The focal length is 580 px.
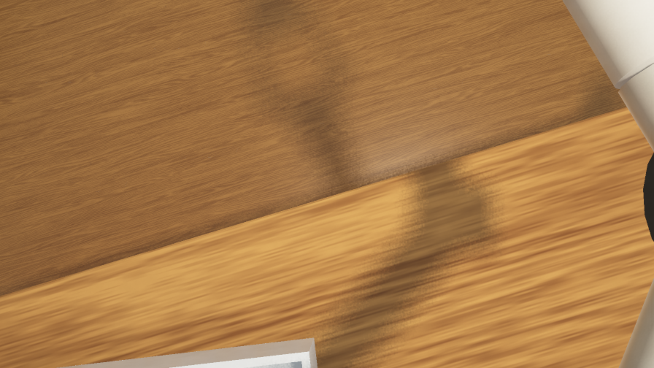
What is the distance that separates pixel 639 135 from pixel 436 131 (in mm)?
660

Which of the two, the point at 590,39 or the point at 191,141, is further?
the point at 191,141

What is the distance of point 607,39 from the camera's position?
274 mm

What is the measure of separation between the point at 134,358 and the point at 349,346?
9.68 inches

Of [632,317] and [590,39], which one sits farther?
[632,317]

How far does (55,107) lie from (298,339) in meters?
0.988

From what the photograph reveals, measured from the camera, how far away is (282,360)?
578 mm

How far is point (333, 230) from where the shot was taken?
661mm

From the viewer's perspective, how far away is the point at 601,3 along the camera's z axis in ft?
0.894

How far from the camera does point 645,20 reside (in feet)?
0.856

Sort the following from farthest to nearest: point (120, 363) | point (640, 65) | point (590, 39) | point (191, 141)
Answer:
point (191, 141), point (120, 363), point (590, 39), point (640, 65)

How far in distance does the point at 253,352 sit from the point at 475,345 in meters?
0.246

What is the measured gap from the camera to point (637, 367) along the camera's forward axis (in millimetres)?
209

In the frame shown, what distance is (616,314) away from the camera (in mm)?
640

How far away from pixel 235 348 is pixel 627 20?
519 mm

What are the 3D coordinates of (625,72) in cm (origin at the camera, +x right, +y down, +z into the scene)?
(14.0, -5.2, 27.0)

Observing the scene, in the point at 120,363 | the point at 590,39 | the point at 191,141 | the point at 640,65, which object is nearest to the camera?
the point at 640,65

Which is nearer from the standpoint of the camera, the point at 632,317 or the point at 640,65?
the point at 640,65

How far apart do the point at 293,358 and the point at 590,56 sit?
1.064m

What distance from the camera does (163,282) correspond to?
0.665 m

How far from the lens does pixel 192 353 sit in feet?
2.117

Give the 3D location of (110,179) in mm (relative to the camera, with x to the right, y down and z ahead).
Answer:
(-500, -11, 1328)

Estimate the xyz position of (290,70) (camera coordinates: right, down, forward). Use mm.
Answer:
(-83, -262, 1329)
